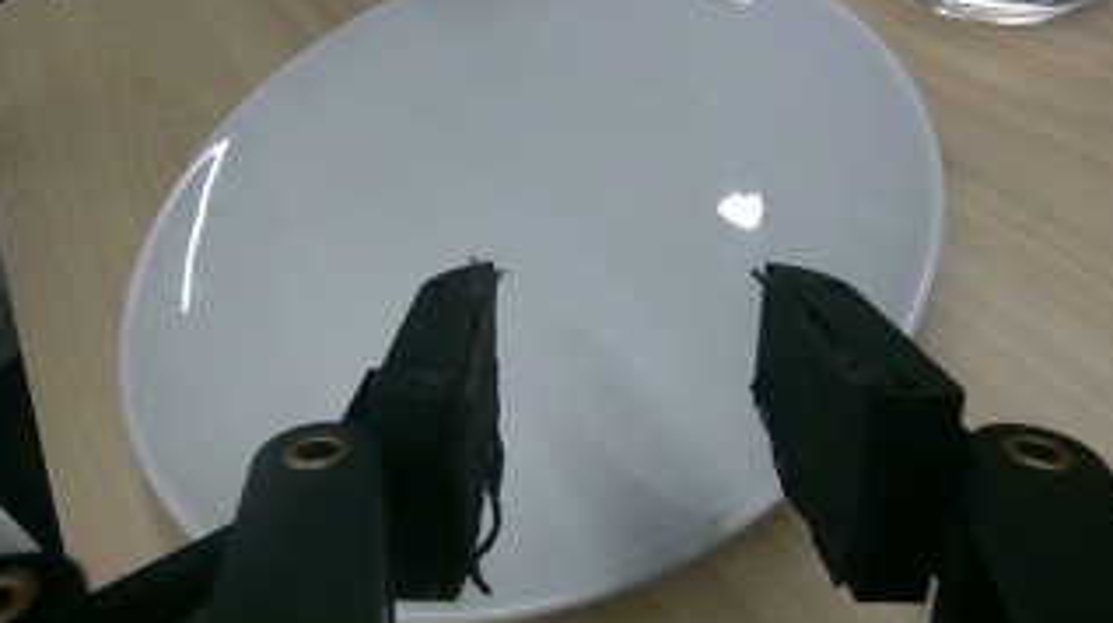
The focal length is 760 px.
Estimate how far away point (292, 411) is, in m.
0.181
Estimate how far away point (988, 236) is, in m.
0.173
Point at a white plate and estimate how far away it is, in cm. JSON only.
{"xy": [554, 117], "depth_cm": 22.4}
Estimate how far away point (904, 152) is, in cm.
16.6
